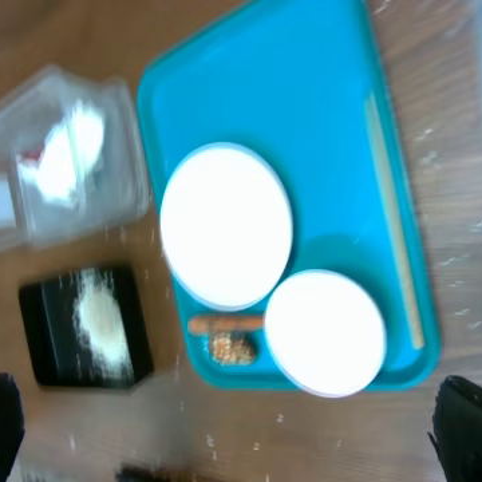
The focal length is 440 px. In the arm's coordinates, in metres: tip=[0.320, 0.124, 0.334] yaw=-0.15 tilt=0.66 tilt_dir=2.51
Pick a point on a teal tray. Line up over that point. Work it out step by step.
Teal tray: at (271, 86)
Spot straight below the gripper: (456, 235)
Gap right in the picture: about -0.190 m
Gap up in the picture: about 0.147 m
Picture right, in the arm's axes = (cos(yaw), sin(yaw)) = (cos(-0.15), sin(-0.15)) = (0.989, -0.149)
Picture up, in the arm's axes = (-sin(yaw), cos(yaw)) = (0.149, 0.989)
Move = gap right * picture right + gap up * picture up = -0.190 * (0.989, -0.149) + 0.147 * (0.149, 0.989) = (-0.166, 0.174) m
Target = tip + move = (0.320, 0.124) + (-0.166, 0.174) = (0.154, 0.298) m
Length of the move = sqrt((-0.166)^2 + 0.174^2) = 0.240 m
Lined up before moving (within 0.02 m)? 0.240 >= 0.02, so no
